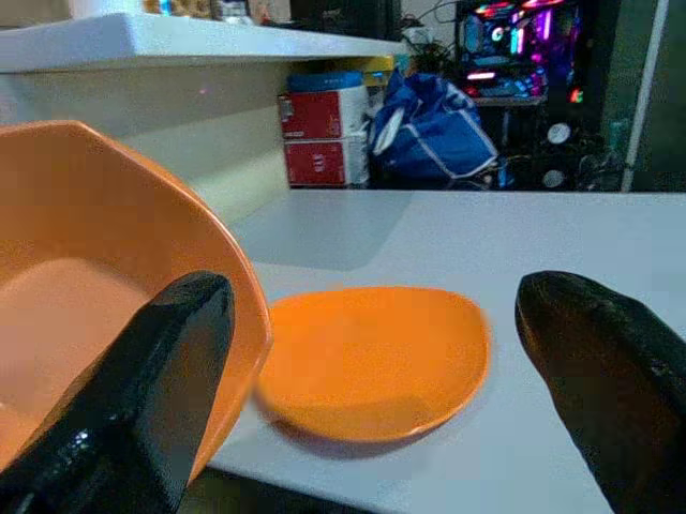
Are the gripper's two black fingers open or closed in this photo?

Wide open

Would you say the surface at 570,21 is behind the orange plate at 376,359, depth-wise, from the camera's view?

Yes.

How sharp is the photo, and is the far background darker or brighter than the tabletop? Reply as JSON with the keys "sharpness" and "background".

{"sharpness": "somewhat soft and grainy", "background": "darker"}

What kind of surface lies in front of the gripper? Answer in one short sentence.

It is a smooth, flat white tabletop or counter.

